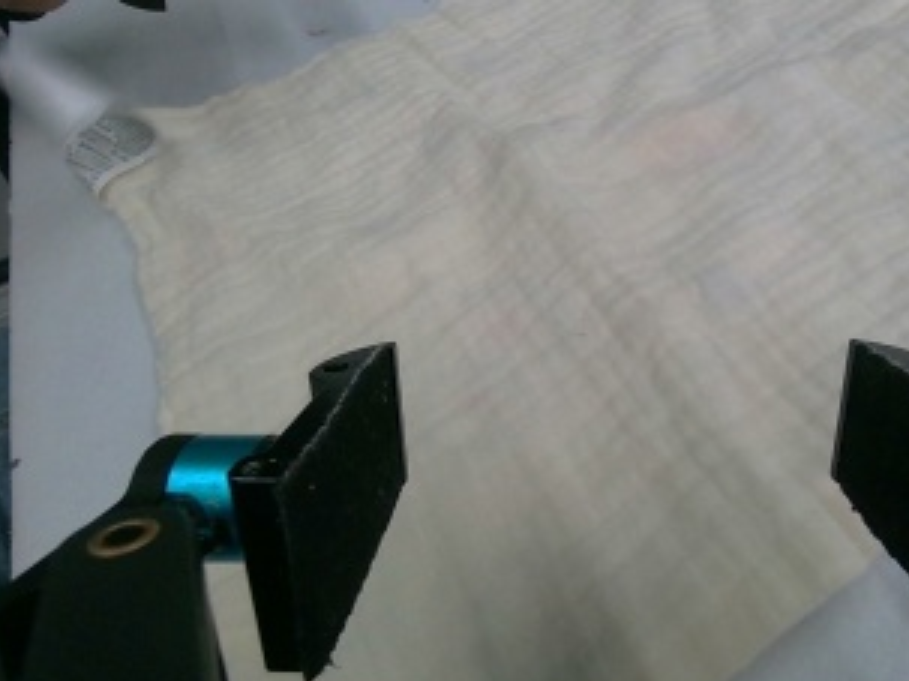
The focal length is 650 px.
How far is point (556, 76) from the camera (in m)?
0.251
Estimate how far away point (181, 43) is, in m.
0.328
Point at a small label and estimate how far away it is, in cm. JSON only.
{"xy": [109, 145], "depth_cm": 27.8}
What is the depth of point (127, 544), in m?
0.064
